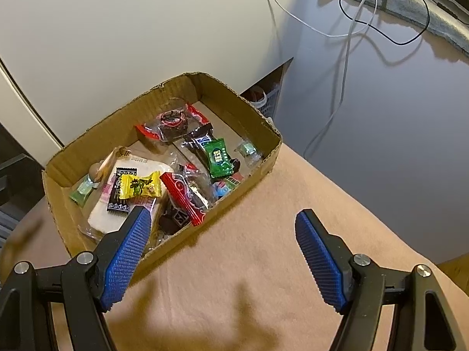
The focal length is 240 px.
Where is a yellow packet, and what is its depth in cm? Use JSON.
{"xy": [135, 186], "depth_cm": 23.3}
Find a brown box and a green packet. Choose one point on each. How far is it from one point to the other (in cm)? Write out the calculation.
Brown box: pixel (68, 165), depth ≈ 27.1 cm
Green packet: pixel (220, 165), depth ≈ 27.4 cm
Offset in the image plane ≈ 20.2 cm
Depth offset = 27.4 − 27.1 = 0.3 cm
Total distance = √(offset in the image plane² + depth offset²) = √(20.2² + 0.3²) = 20.2 cm
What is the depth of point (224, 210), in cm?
27.4
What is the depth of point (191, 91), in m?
0.344
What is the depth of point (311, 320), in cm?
19.7
